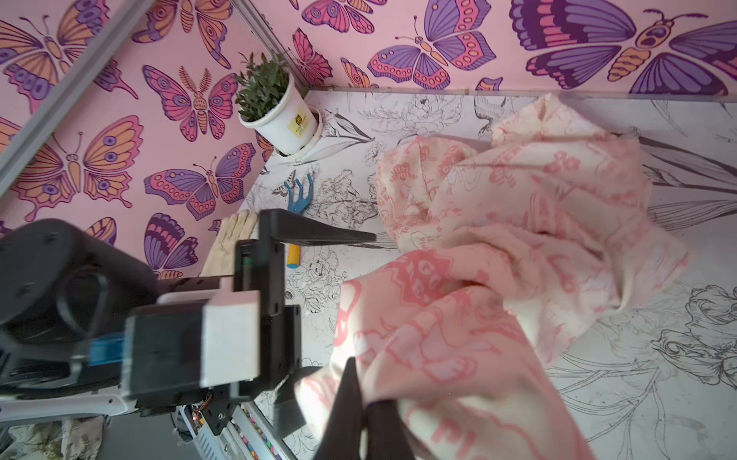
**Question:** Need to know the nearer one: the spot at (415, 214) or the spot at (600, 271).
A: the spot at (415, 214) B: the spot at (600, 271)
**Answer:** B

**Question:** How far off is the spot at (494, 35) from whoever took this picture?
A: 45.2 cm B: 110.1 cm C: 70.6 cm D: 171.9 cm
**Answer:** A

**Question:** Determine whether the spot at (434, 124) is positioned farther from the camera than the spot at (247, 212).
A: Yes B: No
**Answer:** B

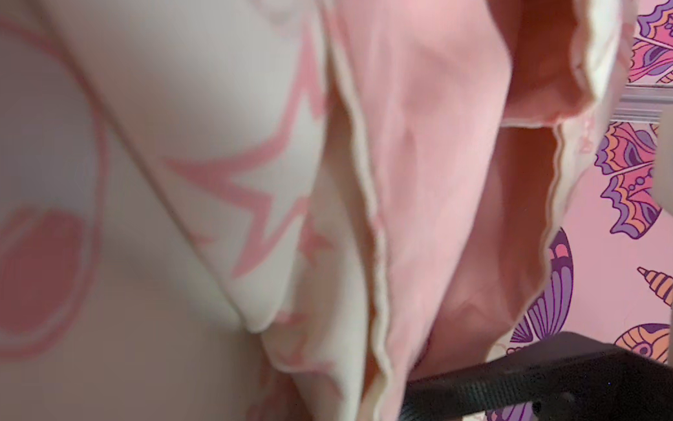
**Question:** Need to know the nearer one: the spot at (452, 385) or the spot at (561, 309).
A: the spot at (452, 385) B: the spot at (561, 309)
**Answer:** A

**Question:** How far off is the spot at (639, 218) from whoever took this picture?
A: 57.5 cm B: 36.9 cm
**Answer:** A

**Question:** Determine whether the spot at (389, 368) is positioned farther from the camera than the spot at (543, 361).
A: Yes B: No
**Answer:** B

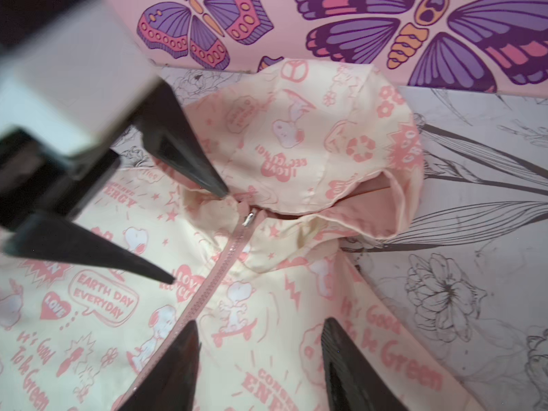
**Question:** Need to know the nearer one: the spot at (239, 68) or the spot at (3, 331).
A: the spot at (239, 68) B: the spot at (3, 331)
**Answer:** B

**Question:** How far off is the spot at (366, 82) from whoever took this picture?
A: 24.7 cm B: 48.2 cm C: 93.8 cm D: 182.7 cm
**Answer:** A

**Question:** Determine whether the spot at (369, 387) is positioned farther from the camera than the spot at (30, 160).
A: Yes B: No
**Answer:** B

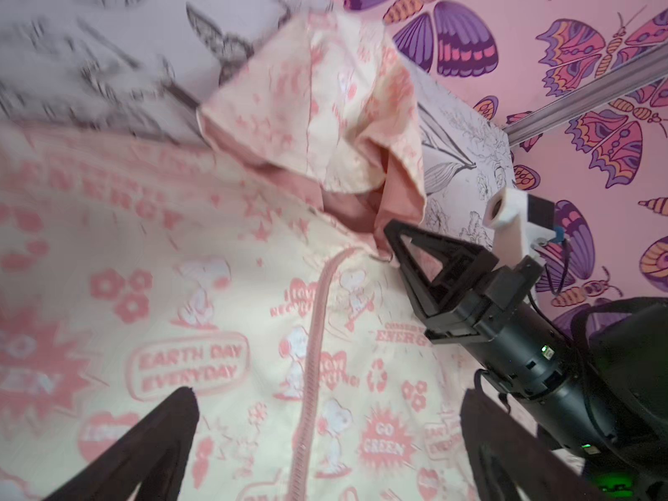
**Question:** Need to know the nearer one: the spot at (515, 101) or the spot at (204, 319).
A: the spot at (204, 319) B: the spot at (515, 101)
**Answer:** A

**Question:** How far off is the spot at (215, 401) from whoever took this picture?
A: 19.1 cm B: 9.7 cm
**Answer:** A

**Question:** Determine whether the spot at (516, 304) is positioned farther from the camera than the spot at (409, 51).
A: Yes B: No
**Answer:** B

